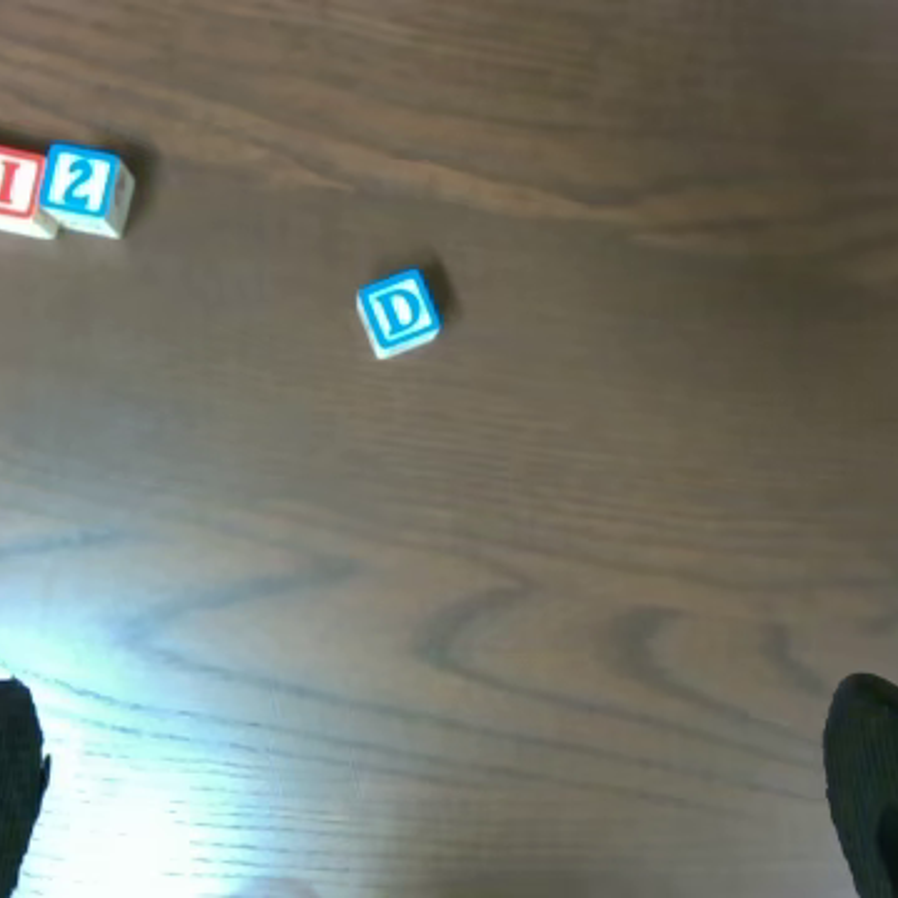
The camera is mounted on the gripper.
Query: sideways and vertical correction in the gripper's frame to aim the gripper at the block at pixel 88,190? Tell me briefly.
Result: Go 15 cm to the left and 3 cm up.
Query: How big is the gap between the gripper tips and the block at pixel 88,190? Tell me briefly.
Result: The gap is 33 cm.
